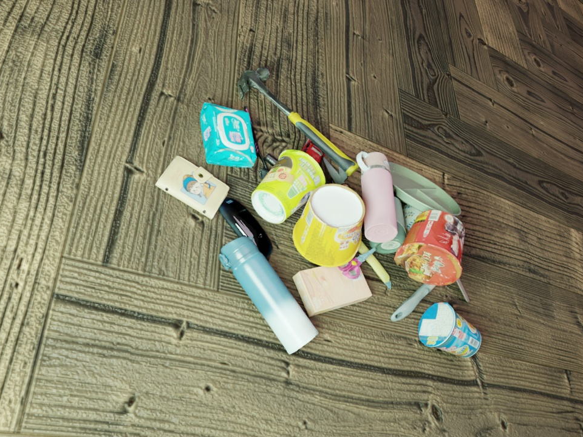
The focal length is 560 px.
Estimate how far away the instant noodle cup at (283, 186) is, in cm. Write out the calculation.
Opposite edges: (313, 158), (258, 214)
Actual span across the view ≈ 15.3 cm
Span in the image = √((313 − 258)² + (214 − 158)²) = 78 px
Distance from the camera = focal length × actual span ÷ span in the image = 560 × 15.3 ÷ 78 = 109.8 cm
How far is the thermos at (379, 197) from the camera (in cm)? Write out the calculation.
Opposite edges: (371, 152), (381, 243)
Actual span across the view ≈ 18.9 cm
Span in the image = √((381 − 371)² + (243 − 152)²) = 92 px
Distance from the camera = focal length × actual span ÷ span in the image = 560 × 18.9 ÷ 92 = 115.0 cm
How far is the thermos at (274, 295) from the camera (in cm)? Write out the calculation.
Opposite edges: (229, 241), (305, 344)
Actual span across the view ≈ 22.3 cm
Span in the image = √((305 − 229)² + (344 − 241)²) = 128 px
Distance from the camera = focal length × actual span ÷ span in the image = 560 × 22.3 ÷ 128 = 97.6 cm
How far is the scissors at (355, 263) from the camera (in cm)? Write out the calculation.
Opposite edges: (339, 269), (376, 248)
Actual span across the view ≈ 8.6 cm
Span in the image = √((376 − 339)² + (269 − 248)²) = 43 px
Distance from the camera = focal length × actual span ÷ span in the image = 560 × 8.6 ÷ 43 = 112.0 cm
